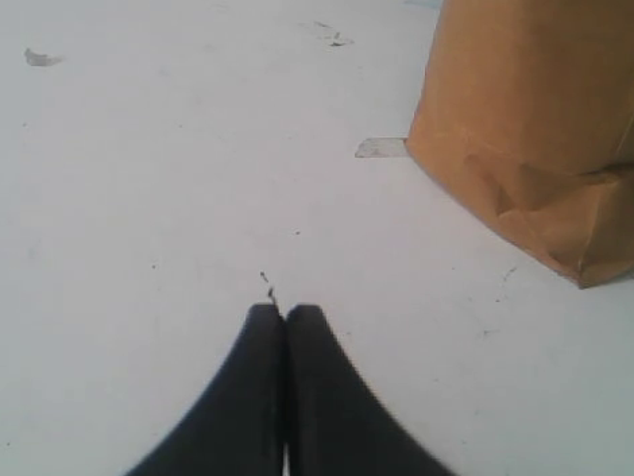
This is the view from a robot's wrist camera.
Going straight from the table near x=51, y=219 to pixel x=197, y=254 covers 8.5 cm.
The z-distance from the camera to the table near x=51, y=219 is 35.4 cm.
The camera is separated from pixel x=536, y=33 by 27.4 cm.
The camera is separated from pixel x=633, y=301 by 33.3 cm.
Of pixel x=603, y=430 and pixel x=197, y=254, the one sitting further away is pixel x=197, y=254.
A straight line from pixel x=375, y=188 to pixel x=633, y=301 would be 14.0 cm long.
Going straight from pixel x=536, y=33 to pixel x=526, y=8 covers 1.1 cm.
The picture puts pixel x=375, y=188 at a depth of 38.6 cm.
